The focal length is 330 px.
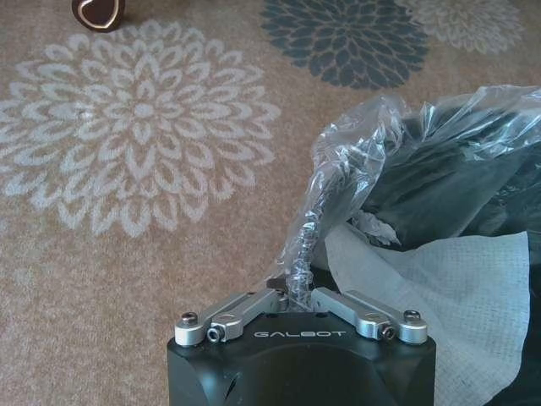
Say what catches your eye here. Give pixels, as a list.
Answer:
- white paper wad [448, 297]
- clear liner bag [355, 151]
- bin [456, 185]

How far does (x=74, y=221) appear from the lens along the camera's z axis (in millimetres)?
453

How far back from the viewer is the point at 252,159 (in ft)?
1.78

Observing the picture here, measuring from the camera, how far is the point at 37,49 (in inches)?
22.51

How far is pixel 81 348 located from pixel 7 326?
0.295 feet

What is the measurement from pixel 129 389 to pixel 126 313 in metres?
0.09

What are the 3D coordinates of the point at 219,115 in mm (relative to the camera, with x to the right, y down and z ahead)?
(-91, -158, 570)

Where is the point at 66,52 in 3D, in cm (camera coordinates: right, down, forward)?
(-36.1, -27.3, 57.9)

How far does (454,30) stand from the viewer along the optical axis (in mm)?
781

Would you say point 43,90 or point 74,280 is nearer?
point 74,280

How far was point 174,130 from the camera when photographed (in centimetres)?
54.2

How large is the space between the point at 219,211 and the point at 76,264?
199mm

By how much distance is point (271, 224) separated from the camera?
1.628ft

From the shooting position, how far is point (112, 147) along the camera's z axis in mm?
511

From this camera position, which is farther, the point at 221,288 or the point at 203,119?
the point at 203,119

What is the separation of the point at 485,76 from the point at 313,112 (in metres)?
0.43

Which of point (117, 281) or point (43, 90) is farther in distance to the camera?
point (43, 90)

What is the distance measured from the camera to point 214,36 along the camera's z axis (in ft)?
2.13
